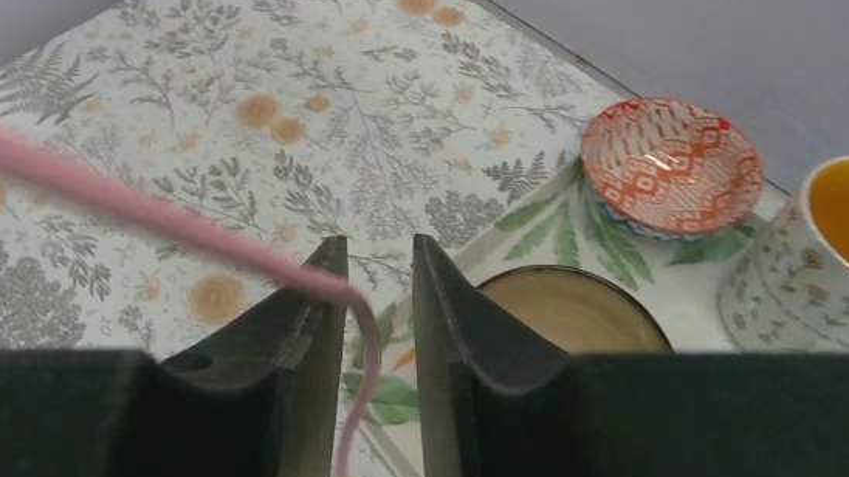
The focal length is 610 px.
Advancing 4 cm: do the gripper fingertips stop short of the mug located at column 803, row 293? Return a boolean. true
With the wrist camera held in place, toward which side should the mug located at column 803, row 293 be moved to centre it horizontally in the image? left
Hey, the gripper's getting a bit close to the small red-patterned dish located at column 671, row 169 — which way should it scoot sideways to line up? right
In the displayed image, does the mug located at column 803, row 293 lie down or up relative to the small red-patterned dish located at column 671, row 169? down
